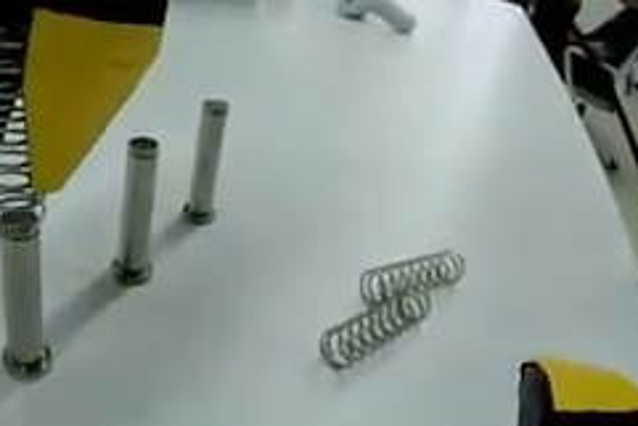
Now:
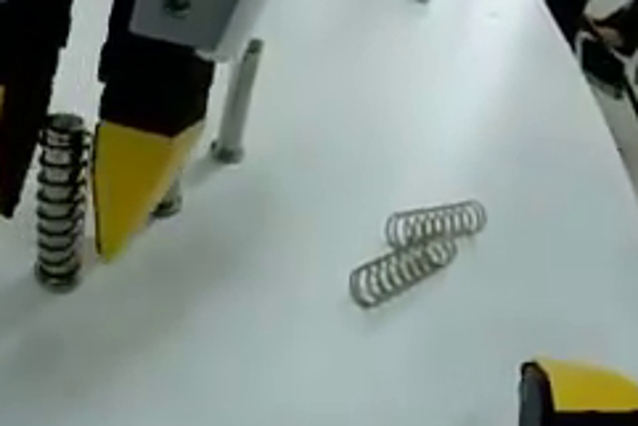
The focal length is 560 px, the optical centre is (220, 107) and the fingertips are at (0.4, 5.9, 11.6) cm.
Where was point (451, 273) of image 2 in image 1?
[428, 326]
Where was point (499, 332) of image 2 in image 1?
[479, 380]
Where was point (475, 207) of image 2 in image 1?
[452, 257]
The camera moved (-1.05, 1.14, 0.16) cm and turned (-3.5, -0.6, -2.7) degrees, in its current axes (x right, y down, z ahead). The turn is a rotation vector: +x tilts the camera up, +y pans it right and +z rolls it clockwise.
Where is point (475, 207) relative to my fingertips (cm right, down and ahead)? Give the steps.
In image 1: (452, 257)
Lens distortion: large, but it mostly cancels out here
Without the rotation = (452, 257) rotated by (3.5, 0.6, 2.7) degrees = (449, 232)
Shift in x = 449 - 475 = -26 px
Pixels from centre = 449 - 220 = 229 px
Depth = (focal length * move right - pixels from centre * move ahead) / shift = (560 * (-1.05) - 229 * 0.16) / (-26) = (-588 - 36.64) / (-26) = -624.64 / (-26) = 24.0 cm
Right of the camera ~ 12.0 cm
Down from the camera ~ 4.7 cm
Offset = (right, down, depth) - fingertips = (12.0, 4.7, 24.0) - (0.4, 5.9, 11.6) = (11.6, -1.2, 12.4) cm
Between the fingers? no
